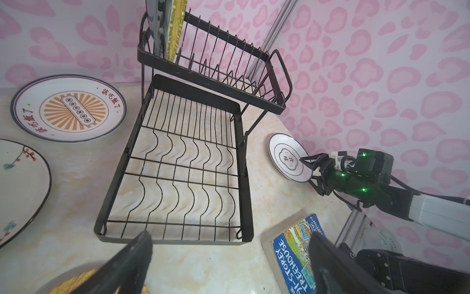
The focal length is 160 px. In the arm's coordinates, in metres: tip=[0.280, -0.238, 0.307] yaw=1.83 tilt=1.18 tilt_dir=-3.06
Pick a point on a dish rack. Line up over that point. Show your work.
Dish rack: at (178, 193)
Spot straight below the gripper: (161, 274)
Error right in the image ≈ 0.001 m
Error up in the image ≈ 0.138 m
Image right, in the arm's axes = (cos(yaw), sin(yaw)) = (cos(1.83), sin(1.83)) = (-0.256, 0.967)
Image up, in the arm's axes = (-sin(yaw), cos(yaw)) = (-0.967, -0.256)
Move = error right × image right + error up × image up = 0.001 × (-0.256, 0.967) + 0.138 × (-0.967, -0.256) = (-0.134, -0.034) m
Goal = tip + move = (0.280, -0.238) + (-0.134, -0.034) = (0.146, -0.272) m
Length of the move = √((-0.134)² + (-0.034)²) = 0.138 m
Already lined up (within 0.02 m)? 0.138 ≥ 0.02, so no
